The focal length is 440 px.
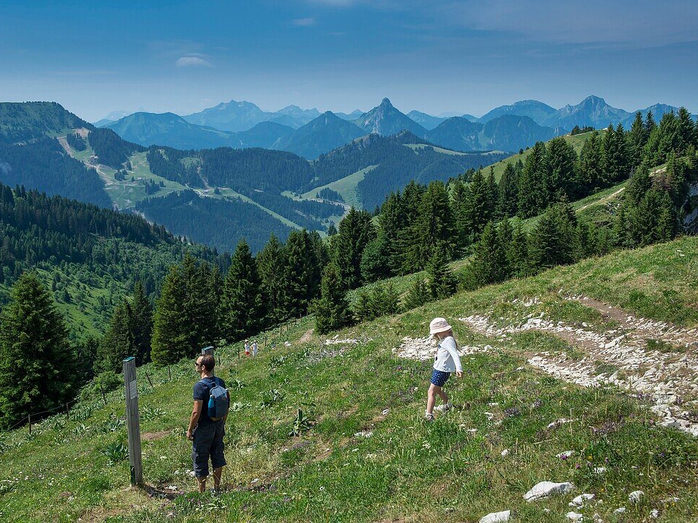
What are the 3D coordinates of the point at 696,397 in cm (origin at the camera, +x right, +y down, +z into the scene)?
(704, 277, 913)

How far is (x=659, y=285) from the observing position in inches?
677

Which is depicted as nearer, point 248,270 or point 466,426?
point 466,426

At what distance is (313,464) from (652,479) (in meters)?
6.84

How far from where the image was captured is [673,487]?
619cm

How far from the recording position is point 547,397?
10540mm

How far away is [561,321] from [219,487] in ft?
47.2

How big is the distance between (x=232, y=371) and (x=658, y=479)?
2432 centimetres

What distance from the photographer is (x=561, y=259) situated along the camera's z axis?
58966 millimetres

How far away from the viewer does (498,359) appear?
15339mm

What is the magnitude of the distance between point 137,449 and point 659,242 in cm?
2899

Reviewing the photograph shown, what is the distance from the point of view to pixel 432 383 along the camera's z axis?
1097 cm

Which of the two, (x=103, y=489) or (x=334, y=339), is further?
(x=334, y=339)

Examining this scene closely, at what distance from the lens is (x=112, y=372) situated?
4831 centimetres

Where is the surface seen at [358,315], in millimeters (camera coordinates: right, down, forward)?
(968, 5629, 45998)

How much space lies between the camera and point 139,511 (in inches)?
376

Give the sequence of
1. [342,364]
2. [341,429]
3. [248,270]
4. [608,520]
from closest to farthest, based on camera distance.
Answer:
[608,520]
[341,429]
[342,364]
[248,270]

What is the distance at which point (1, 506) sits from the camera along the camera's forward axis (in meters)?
11.8

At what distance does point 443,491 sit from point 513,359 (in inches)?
332

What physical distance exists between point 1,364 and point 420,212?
192 feet

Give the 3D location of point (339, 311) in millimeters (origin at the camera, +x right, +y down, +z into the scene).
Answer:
(-1037, 5265, 46017)

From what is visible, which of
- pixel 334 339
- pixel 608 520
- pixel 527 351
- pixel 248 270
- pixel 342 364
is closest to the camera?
pixel 608 520
